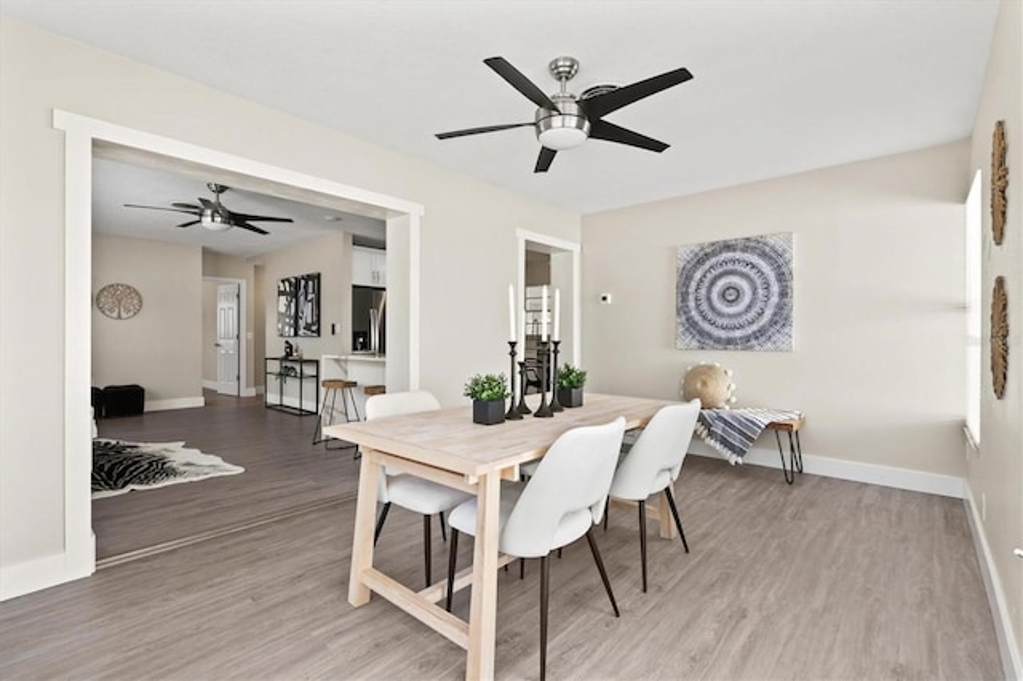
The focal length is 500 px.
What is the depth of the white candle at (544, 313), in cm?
234.4
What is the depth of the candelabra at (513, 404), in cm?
240.5
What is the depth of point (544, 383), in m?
2.447
